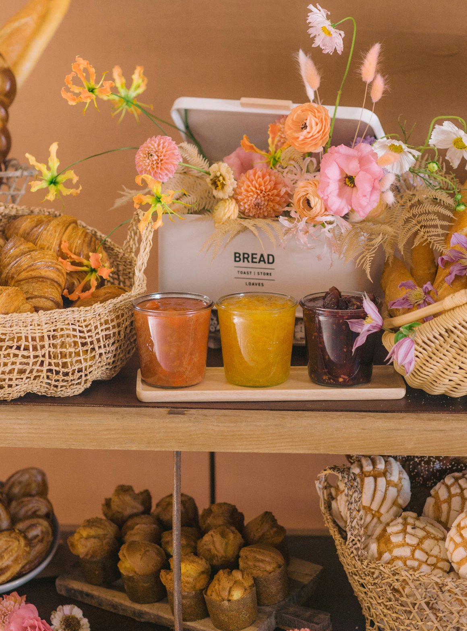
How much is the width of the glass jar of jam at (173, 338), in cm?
10.6 centimeters
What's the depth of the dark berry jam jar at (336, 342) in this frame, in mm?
1003 millimeters
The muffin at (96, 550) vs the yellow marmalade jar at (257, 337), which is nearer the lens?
The yellow marmalade jar
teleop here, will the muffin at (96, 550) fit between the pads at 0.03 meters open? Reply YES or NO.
NO
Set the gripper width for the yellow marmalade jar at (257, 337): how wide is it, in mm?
105 millimeters
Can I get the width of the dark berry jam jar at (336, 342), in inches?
4.3 inches
